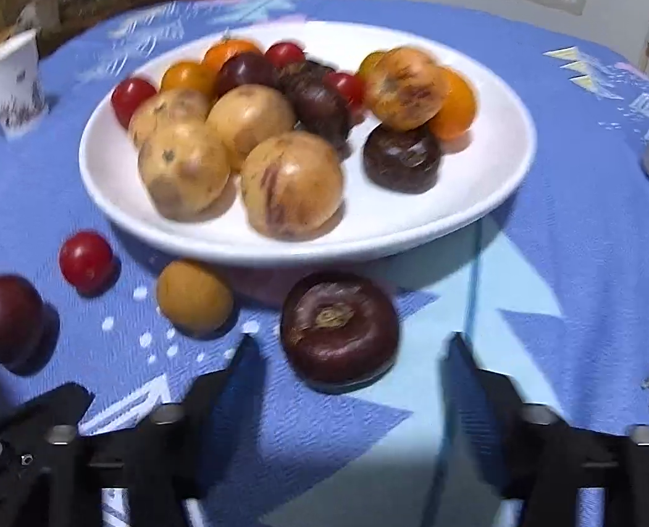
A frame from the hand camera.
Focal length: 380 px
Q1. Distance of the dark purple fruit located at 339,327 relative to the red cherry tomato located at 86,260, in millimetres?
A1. 111 millimetres

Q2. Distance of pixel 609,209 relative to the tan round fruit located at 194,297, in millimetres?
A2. 231 millimetres

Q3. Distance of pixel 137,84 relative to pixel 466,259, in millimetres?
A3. 206 millimetres

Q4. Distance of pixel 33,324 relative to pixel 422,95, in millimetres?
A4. 190 millimetres

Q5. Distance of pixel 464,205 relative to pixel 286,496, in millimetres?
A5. 129 millimetres

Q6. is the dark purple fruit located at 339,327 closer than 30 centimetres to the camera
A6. yep

